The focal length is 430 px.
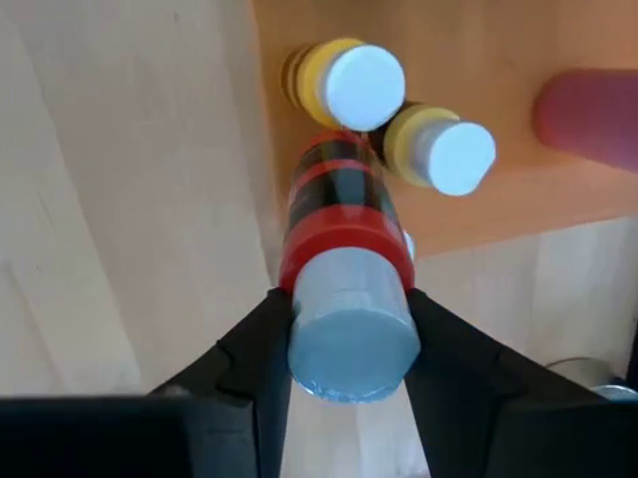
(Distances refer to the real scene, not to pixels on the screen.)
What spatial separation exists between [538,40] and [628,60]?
0.065m

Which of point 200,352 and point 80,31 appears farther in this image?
point 200,352

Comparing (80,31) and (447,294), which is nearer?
(80,31)

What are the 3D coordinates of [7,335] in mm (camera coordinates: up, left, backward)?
(-57, 184, -250)

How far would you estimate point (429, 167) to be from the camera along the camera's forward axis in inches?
6.15

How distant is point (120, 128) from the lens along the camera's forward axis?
0.724 feet

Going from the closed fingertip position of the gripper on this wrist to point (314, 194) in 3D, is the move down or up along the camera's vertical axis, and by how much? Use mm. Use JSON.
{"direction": "up", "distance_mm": 30}

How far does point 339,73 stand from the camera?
136 mm

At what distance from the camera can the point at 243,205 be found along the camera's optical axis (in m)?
0.251

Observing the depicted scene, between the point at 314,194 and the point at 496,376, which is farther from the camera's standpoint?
the point at 314,194

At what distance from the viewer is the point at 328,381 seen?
9.2cm

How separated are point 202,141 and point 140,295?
0.101 m

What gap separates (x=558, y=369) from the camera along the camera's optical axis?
350 millimetres

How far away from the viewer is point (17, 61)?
7.87 inches

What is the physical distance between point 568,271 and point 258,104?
0.254 m

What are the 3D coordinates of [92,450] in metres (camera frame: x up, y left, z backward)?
(-0.017, 0.018, -0.034)

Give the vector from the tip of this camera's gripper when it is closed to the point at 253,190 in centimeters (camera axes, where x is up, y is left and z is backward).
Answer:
(4.6, 4.6, -13.9)

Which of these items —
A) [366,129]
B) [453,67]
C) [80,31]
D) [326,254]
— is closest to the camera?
[326,254]

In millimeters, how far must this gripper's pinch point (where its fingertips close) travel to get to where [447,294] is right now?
215

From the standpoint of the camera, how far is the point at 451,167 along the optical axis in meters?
0.157

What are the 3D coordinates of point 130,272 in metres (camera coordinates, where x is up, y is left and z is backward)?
(-0.020, 0.111, -0.251)

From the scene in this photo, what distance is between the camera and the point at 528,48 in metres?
0.250

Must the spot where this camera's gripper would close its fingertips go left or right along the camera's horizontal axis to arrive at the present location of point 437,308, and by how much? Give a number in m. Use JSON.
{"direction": "right", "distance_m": 0.017}

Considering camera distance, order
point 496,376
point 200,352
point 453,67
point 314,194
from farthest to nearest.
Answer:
point 200,352, point 453,67, point 314,194, point 496,376

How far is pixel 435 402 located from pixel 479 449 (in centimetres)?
1.6

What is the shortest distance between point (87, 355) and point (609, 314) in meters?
0.385

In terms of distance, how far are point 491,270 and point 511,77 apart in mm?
128
